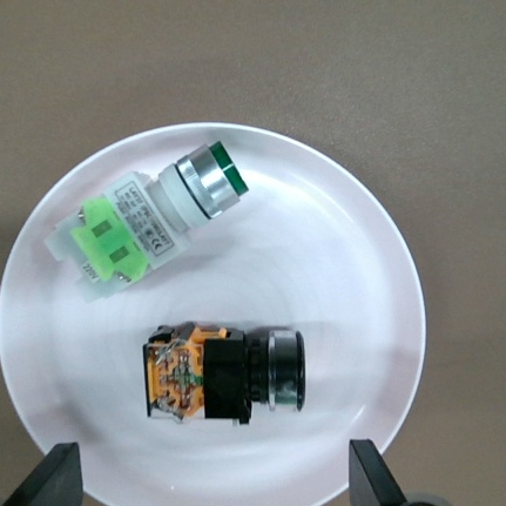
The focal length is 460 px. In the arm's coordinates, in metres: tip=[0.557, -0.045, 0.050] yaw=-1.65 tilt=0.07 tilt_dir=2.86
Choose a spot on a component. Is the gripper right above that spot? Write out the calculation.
Component: at (207, 372)
Going straight down, the gripper lands at: (218, 415)
Error right in the picture: about -0.004 m
Error up in the picture: about 0.019 m
Picture right, in the arm's axes = (cos(yaw), sin(yaw)) = (cos(-1.65), sin(-1.65)) = (-0.079, -0.997)
Picture up, in the arm's axes = (-sin(yaw), cos(yaw)) = (0.997, -0.079)
Move = error right * picture right + error up * picture up = -0.004 * (-0.079, -0.997) + 0.019 * (0.997, -0.079) = (0.019, 0.002) m
New position = tip + move = (0.557, -0.045) + (0.019, 0.002) = (0.576, -0.043) m
Length of the move = sqrt(0.019^2 + 0.002^2) = 0.019 m
Lined up (within 0.02 m)? 0.019 < 0.02, so yes
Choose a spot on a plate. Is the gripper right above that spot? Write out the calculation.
Plate: at (308, 257)
Going straight down, the gripper lands at: (218, 415)
Error right in the picture: about 0.040 m
Error up in the picture: about 0.061 m
Picture right, in the arm's axes = (cos(yaw), sin(yaw)) = (cos(-1.65), sin(-1.65)) = (-0.079, -0.997)
Picture up, in the arm's axes = (-sin(yaw), cos(yaw)) = (0.997, -0.079)
Move = error right * picture right + error up * picture up = 0.040 * (-0.079, -0.997) + 0.061 * (0.997, -0.079) = (0.058, -0.045) m
New position = tip + move = (0.557, -0.045) + (0.058, -0.045) = (0.615, -0.090) m
Length of the move = sqrt(0.058^2 + (-0.045)^2) = 0.073 m
Lined up (within 0.02 m)? 0.073 >= 0.02, so no
